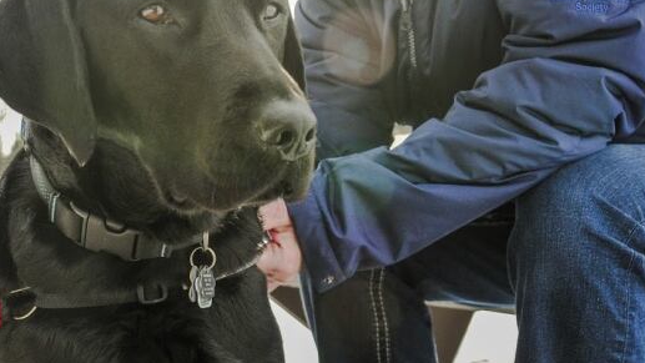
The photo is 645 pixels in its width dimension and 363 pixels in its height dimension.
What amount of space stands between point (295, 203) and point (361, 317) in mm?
418

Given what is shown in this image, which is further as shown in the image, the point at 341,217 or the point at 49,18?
the point at 341,217

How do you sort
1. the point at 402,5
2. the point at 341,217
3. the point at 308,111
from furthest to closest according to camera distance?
the point at 402,5 → the point at 341,217 → the point at 308,111

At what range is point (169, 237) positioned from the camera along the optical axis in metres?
1.37

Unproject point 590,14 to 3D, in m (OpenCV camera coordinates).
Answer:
(0.43, -0.27, 1.38)

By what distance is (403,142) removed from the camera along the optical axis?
1.49 metres

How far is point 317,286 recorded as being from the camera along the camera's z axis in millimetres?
1510

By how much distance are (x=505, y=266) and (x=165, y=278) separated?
0.69 m

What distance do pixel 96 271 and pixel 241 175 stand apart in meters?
0.28

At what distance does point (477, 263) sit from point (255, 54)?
0.67 m

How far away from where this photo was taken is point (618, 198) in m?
1.36

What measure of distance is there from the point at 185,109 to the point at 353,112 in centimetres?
76

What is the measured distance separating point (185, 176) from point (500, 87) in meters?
0.54

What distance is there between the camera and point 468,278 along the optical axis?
5.65 feet

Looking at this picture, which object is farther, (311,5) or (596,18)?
(311,5)

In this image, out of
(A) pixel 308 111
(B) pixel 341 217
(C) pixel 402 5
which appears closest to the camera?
(A) pixel 308 111

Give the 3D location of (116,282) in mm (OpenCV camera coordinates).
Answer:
(-305, 150, 1319)

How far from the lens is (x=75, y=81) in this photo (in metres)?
1.21

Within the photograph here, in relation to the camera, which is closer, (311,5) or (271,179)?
(271,179)

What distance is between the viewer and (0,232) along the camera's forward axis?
139 cm

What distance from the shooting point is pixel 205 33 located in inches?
50.7

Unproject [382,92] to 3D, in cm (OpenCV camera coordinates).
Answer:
(14, -20, 199)

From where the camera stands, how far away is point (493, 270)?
1693 mm
